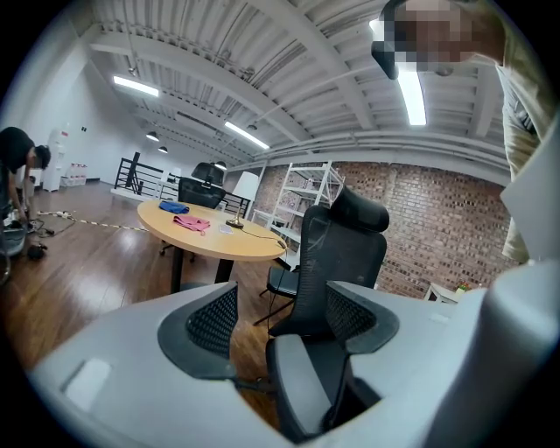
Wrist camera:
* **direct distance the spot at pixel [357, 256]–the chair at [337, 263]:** 0.1 m
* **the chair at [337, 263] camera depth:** 0.5 m
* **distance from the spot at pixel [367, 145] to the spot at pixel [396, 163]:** 0.6 m
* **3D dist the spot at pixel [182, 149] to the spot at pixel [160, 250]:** 4.5 m
